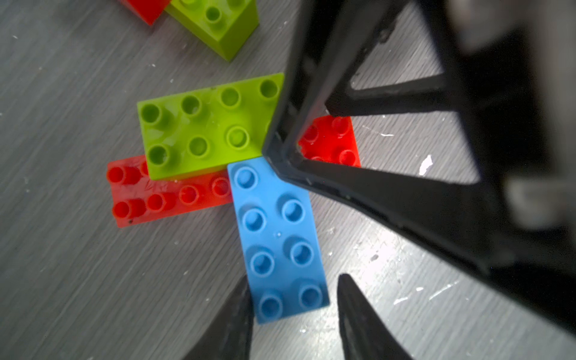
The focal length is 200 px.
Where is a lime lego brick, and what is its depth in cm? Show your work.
Position in the image: (205, 128)
Edges: (208, 88), (225, 167)
Size in the image = √((225 - 208)² + (167 - 88)²) = 81 px
Real size ≈ 3.2 cm
Depth = focal length × real size / size in the image = 200 × 3.2 / 81 = 7.9 cm
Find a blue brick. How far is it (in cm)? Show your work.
Position in the image: (283, 258)
Edges: (242, 244), (315, 229)
Size in the image = √((315 - 242)² + (244 - 229)²) = 75 px
Real size ≈ 3.0 cm
Depth = focal length × real size / size in the image = 200 × 3.0 / 75 = 8.0 cm
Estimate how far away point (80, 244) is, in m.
0.12
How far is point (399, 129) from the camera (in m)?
0.13
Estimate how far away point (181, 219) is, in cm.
11.9
